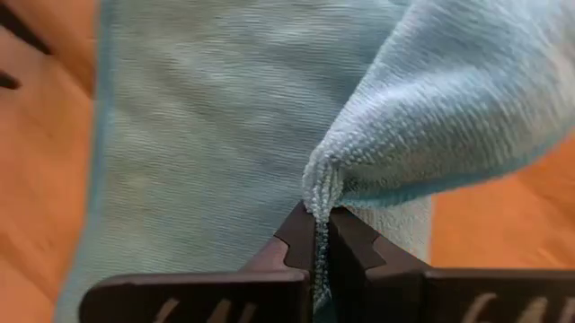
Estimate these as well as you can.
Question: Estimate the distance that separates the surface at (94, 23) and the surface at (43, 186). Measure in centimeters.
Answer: about 9.6 cm

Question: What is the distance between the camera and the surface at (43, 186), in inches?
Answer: about 6.5 in

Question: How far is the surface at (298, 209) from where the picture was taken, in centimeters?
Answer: about 9.6 cm

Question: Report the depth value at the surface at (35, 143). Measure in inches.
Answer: about 6.5 in

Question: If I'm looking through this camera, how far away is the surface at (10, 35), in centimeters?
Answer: about 16.6 cm

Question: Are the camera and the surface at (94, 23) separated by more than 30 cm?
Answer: no

